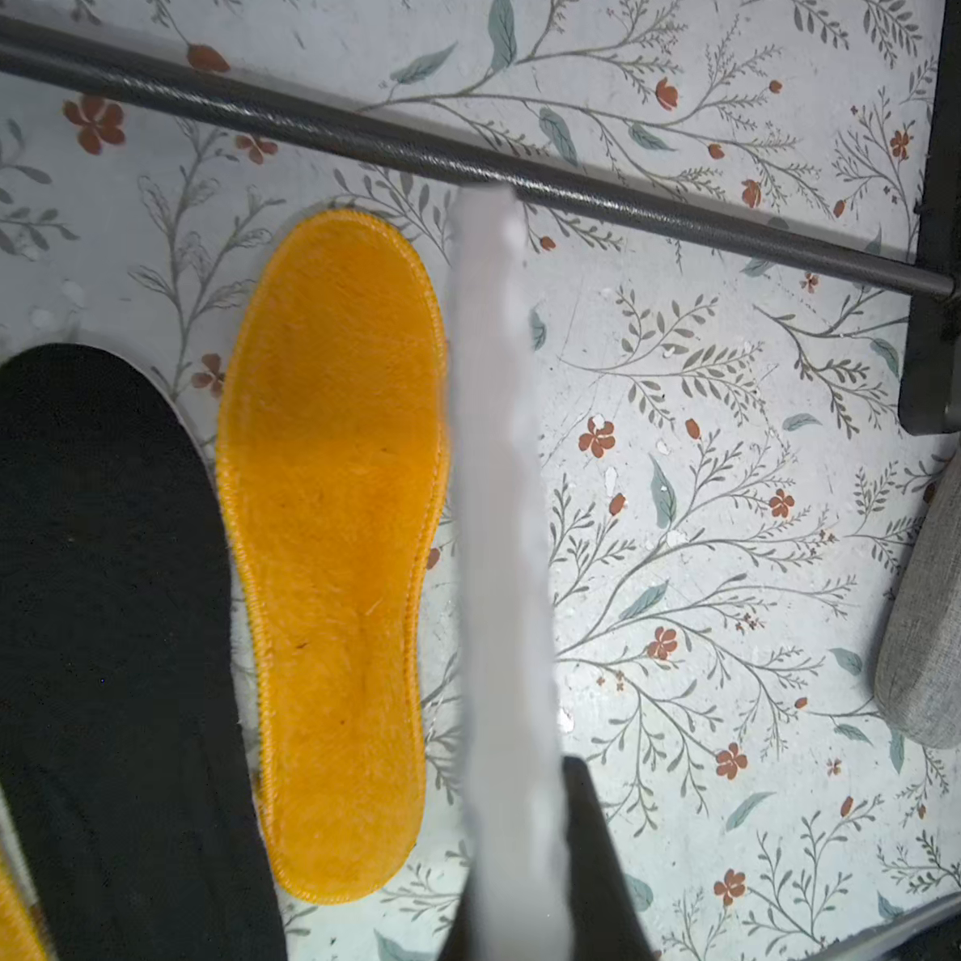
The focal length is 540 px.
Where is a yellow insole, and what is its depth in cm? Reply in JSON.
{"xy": [331, 446], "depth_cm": 19.5}
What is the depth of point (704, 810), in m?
0.262
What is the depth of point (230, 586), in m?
0.188
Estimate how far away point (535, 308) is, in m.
0.219
